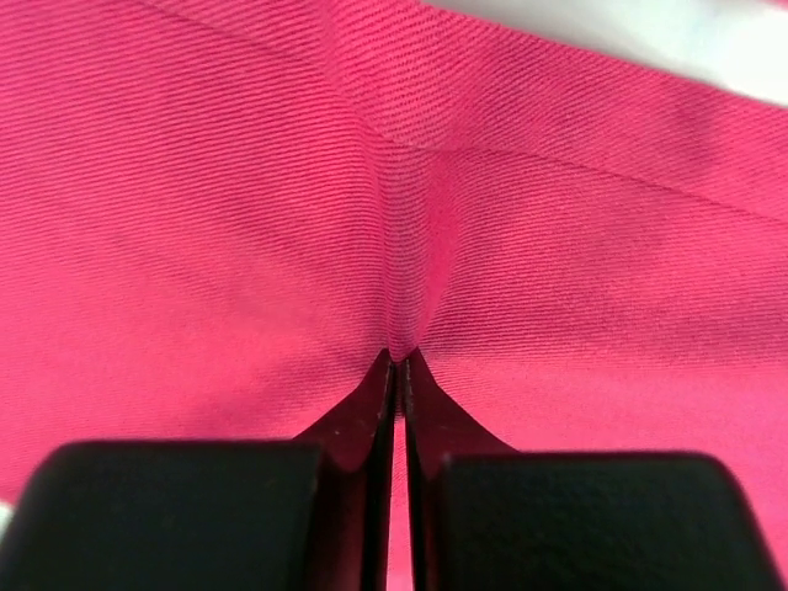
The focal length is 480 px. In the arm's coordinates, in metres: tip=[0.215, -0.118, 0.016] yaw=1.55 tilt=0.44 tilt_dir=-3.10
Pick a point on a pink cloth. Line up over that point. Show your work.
Pink cloth: at (406, 245)
Going straight down, the gripper lands at: (395, 350)
Gap right in the image ≈ 0.003 m
Gap up in the image ≈ 0.038 m
Image right, in the arm's axes = (cos(yaw), sin(yaw)) = (cos(1.55), sin(1.55)) = (0.021, 1.000)
Image up, in the arm's axes = (-sin(yaw), cos(yaw)) = (-1.000, 0.021)
Move = gap right * image right + gap up * image up = 0.003 * (0.021, 1.000) + 0.038 * (-1.000, 0.021) = (-0.038, 0.004) m
New position = tip + move = (0.215, -0.118) + (-0.038, 0.004) = (0.177, -0.114) m
Distance to move = sqrt((-0.038)^2 + 0.004^2) = 0.038 m
Already lined up (within 0.02 m)? 0.038 >= 0.02, so no
